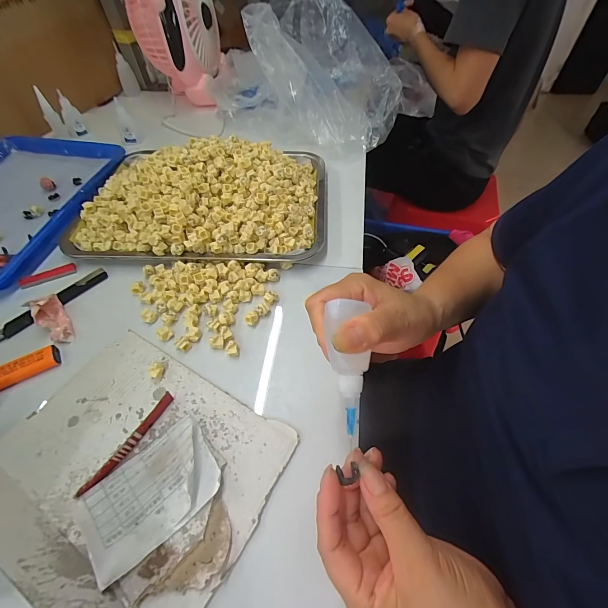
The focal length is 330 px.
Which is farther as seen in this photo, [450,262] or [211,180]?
[211,180]

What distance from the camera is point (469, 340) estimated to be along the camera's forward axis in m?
0.291

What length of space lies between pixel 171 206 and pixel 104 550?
35.3 cm

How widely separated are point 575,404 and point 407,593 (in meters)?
0.143

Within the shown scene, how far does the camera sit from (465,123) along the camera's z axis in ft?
2.480

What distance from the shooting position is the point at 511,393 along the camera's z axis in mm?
239

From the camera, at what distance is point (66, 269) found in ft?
1.419

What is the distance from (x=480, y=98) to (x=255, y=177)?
560 millimetres

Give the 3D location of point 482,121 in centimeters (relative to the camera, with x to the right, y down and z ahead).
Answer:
(41.1, -42.1, 75.4)

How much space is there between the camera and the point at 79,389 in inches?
12.94

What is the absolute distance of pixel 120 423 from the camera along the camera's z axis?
30.8 cm

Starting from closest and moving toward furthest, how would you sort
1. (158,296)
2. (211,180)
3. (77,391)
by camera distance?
(77,391) < (158,296) < (211,180)

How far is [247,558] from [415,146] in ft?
3.183

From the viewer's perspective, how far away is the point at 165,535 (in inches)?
9.81

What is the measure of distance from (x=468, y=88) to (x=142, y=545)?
2.857 ft

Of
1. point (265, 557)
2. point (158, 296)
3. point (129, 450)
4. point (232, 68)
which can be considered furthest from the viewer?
point (232, 68)

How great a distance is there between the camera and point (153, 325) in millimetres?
376

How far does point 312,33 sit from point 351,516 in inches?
30.71

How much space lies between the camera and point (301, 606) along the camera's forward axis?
0.228 metres

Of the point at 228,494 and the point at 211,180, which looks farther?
the point at 211,180

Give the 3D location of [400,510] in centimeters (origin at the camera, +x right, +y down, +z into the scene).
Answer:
(5.8, 12.4, 19.6)

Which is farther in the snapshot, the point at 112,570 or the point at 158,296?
the point at 158,296

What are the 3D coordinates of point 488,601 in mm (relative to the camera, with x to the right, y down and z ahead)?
(97, 156, 172)
